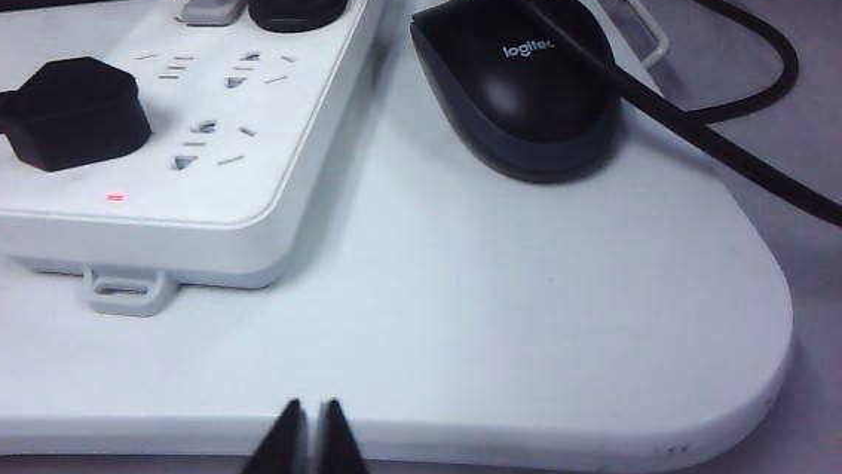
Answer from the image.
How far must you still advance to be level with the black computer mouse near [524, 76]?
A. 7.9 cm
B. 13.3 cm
B
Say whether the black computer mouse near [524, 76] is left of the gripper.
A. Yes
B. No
B
